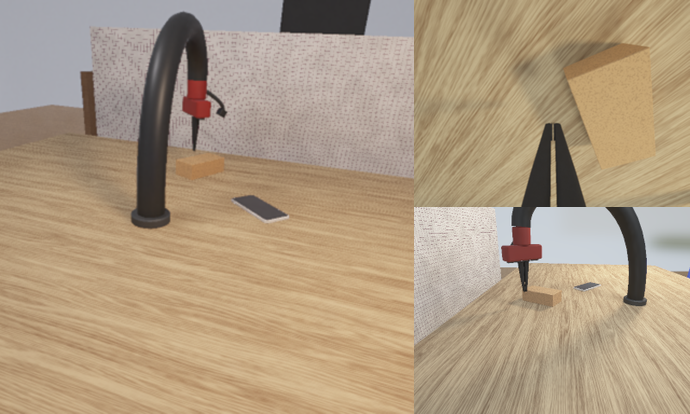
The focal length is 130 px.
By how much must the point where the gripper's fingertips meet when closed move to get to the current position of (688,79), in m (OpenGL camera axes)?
(0.180, 0.054, -0.033)

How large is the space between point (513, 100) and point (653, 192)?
380 millimetres

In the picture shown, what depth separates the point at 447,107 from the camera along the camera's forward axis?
0.189 metres

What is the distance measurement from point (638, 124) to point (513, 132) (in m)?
0.176

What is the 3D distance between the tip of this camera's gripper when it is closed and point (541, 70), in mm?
71

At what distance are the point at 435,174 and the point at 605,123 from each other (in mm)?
338

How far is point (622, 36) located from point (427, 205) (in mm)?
536

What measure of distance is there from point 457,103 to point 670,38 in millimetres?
282

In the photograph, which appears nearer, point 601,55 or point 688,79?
point 601,55

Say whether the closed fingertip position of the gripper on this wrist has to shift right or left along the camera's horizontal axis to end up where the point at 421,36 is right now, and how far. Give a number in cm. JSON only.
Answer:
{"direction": "left", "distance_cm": 14.7}

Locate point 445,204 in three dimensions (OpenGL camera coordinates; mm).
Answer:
(-261, -248, -320)

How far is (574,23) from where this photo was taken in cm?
14.1

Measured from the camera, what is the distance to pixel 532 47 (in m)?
0.152

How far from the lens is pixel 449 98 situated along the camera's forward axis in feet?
0.600

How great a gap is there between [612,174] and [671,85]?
0.199 metres

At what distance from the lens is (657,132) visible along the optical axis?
0.711 ft

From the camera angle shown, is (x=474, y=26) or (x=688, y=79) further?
(x=688, y=79)

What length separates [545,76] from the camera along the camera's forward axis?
169 mm

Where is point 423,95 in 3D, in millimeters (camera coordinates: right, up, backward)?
(-176, 12, -180)

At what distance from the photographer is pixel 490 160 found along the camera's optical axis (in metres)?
0.245

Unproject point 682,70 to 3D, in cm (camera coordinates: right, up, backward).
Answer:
(16.6, 4.3, -16.6)

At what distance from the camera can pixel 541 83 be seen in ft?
0.569

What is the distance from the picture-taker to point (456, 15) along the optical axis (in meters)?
0.137
